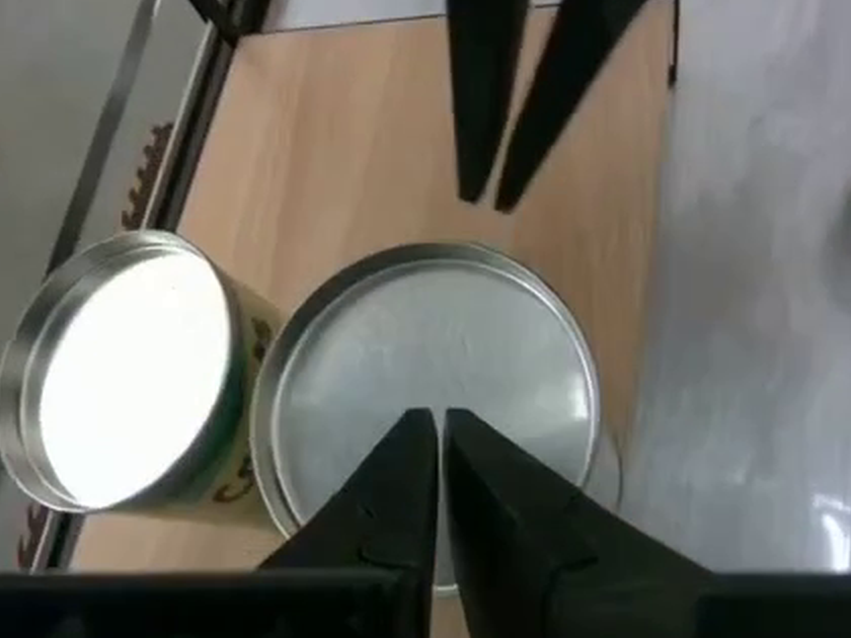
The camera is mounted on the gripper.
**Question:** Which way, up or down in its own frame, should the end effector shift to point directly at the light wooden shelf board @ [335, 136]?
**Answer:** up

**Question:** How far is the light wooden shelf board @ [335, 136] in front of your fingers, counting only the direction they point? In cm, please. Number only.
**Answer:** 19.0

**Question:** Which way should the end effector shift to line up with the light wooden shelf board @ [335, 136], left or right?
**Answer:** left

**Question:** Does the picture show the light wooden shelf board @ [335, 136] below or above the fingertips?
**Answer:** above

